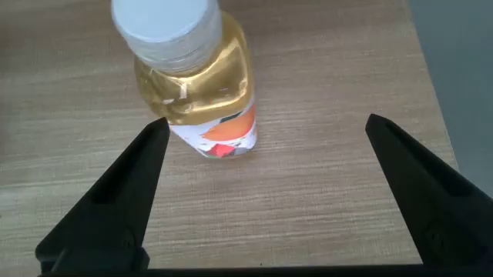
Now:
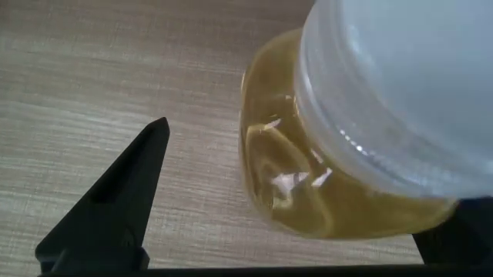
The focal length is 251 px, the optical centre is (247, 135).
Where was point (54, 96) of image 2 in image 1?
[52, 111]
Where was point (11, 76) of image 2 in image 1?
[19, 104]
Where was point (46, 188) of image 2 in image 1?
[60, 174]
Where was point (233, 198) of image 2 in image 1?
[192, 152]
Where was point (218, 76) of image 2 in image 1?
hidden
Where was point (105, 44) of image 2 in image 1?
[80, 64]
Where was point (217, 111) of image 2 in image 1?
hidden
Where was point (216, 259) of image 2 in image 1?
[187, 196]
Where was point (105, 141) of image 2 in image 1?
[94, 133]
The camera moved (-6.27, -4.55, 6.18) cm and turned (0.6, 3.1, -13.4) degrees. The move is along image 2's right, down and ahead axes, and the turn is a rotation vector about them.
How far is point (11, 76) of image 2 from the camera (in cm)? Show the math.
Match in image 1: (19, 104)
Lens distortion: too large to triangulate
Depth by eye: about 21.5 cm
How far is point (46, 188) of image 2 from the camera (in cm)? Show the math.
Match in image 1: (60, 174)
Lens distortion: small
With the camera's turn undone = (60, 174) rotated by (-0.6, -3.1, 13.4) degrees = (33, 130)
Disparity in y = 130 - 188 = -58 px
Pixels from centre = 130 - 135 = -5 px
Depth = (focal length * move down - pixels from centre * move ahead) / disparity = (251 * (-4.55) - (-5) * 6.18) / (-58) = (-1142.05 - (-30.9)) / (-58) = -1111.15 / (-58) = 19.2 cm
